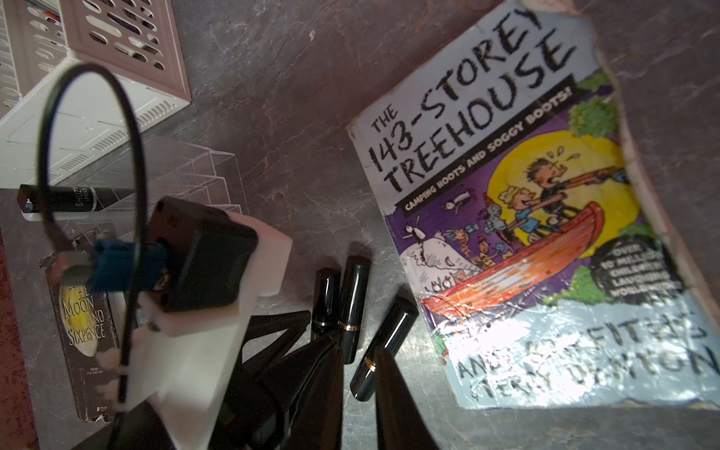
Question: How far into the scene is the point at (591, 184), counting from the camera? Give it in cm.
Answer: That's 12.1 centimeters.

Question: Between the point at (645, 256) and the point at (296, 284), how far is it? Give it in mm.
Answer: Around 222 millimeters, point to point.

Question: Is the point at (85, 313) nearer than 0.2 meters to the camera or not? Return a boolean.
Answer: false

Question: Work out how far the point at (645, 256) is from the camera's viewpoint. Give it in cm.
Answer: Its depth is about 11.4 centimeters.

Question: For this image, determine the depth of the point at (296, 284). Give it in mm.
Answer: The depth is 230 millimeters.

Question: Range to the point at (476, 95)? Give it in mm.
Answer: About 140 millimeters.

